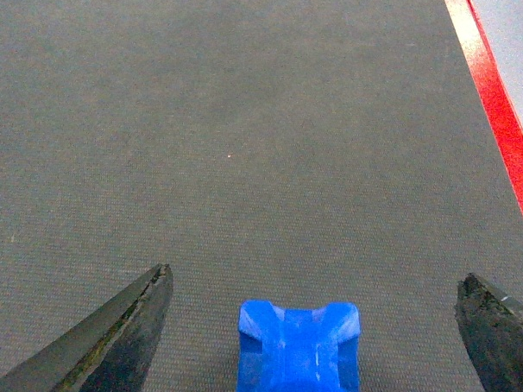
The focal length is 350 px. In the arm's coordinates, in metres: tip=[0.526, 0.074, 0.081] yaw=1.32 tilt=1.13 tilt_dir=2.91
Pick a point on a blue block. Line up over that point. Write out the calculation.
Blue block: at (294, 350)
Spot straight below the gripper: (309, 303)
Error right in the image ≈ -0.006 m
Error up in the image ≈ -0.018 m
Image right, in the arm's axes = (cos(yaw), sin(yaw)) = (cos(1.32), sin(1.32)) = (0.248, 0.969)
Image up, in the arm's axes = (-sin(yaw), cos(yaw)) = (-0.969, 0.248)
Move = error right * image right + error up * image up = -0.006 * (0.248, 0.969) + (-0.018) * (-0.969, 0.248) = (0.016, -0.010) m
New position = tip + move = (0.526, 0.074) + (0.016, -0.010) = (0.542, 0.064) m
Length of the move = sqrt(0.016^2 + (-0.010)^2) = 0.019 m
Lined up before moving (within 0.02 m)? 0.019 < 0.02, so yes
